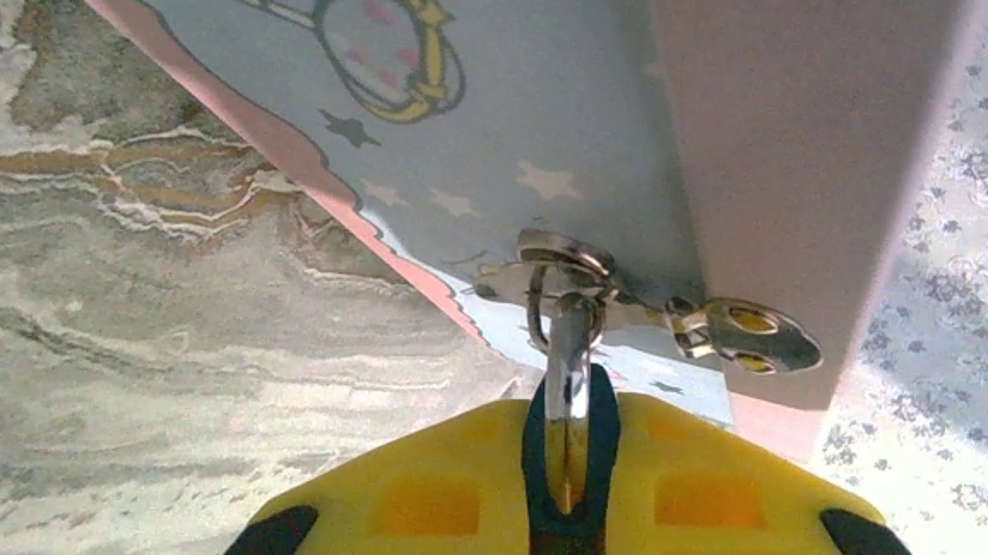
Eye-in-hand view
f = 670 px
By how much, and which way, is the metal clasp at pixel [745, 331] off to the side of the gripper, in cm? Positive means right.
+2
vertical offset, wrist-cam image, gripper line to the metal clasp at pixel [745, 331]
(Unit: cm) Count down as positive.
-2
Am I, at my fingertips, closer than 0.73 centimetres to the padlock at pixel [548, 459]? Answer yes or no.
no
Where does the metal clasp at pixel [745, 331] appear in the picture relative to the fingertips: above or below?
above
